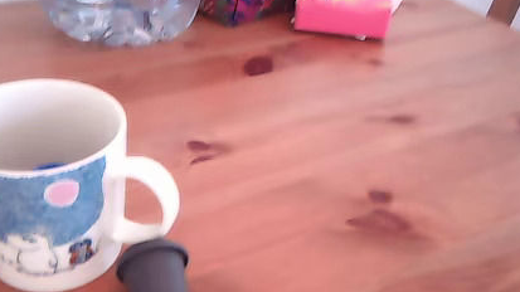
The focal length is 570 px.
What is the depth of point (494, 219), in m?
0.357
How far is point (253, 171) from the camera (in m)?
0.379
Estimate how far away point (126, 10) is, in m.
0.486
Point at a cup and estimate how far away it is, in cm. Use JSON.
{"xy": [32, 147], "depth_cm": 30.8}
